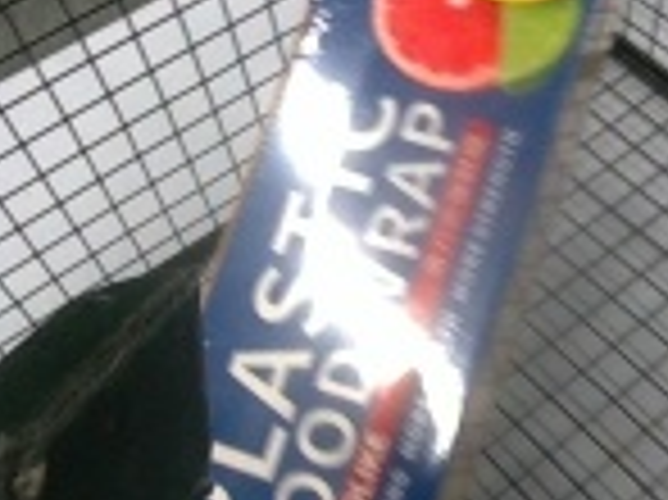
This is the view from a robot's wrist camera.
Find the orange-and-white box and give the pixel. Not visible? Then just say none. none
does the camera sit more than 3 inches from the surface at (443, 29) Yes.
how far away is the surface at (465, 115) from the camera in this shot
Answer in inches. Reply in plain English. From the viewpoint of this photo, the surface at (465, 115) is 6.6 inches away.
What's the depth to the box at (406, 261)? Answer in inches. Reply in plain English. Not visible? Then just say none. The box at (406, 261) has a depth from the camera of 6.6 inches.
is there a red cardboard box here No.
